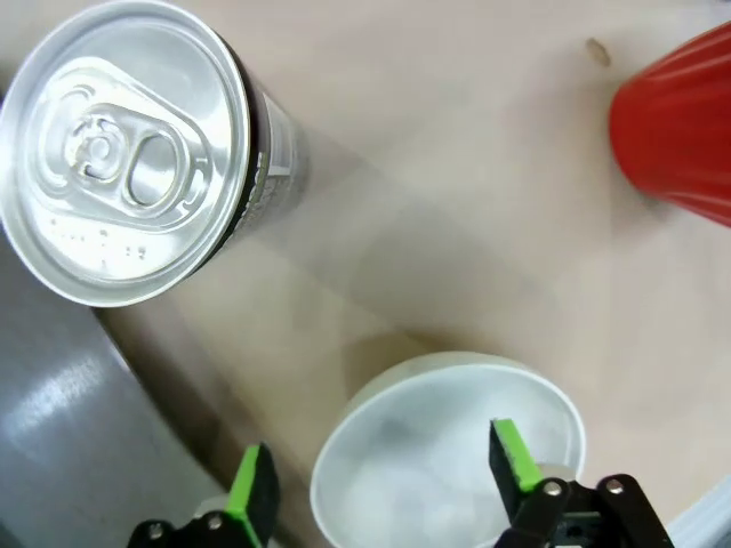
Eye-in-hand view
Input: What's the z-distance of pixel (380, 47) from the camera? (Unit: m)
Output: Approximately 0.151 m
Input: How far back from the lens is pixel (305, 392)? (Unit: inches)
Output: Approximately 7.3 in
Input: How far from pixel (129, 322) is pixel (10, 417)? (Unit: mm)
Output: Approximately 109 mm
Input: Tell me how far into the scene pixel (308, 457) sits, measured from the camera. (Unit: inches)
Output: Approximately 7.7 in
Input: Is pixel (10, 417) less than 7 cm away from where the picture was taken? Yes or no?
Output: No
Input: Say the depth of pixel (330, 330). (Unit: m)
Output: Approximately 0.179 m
